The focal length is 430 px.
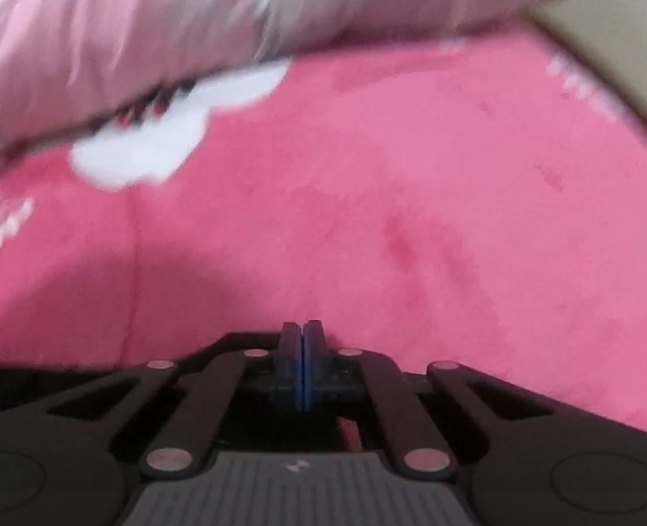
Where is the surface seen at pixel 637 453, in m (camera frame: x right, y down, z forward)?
(0.049, 0.030, 0.049)

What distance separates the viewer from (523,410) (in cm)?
7.1

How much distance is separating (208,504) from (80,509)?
1.6cm

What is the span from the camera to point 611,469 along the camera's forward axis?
48mm

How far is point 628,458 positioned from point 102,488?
74 millimetres

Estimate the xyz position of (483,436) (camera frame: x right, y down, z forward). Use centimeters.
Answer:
(2.6, 2.8, 6.2)

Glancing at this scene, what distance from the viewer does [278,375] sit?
3.80 inches

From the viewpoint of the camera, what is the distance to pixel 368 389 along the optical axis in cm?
8.3

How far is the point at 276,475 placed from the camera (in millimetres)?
53

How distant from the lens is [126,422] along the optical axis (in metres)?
0.061

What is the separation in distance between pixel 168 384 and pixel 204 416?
0.015 meters

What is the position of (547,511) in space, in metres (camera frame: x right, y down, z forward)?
(0.028, 0.032, 0.043)

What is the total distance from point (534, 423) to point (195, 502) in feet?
0.173

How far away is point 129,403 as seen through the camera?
0.221 ft

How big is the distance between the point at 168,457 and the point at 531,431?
0.181 feet

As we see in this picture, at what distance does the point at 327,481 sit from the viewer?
52 mm

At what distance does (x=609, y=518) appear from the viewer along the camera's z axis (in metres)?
0.039

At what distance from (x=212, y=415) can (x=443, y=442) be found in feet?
0.122
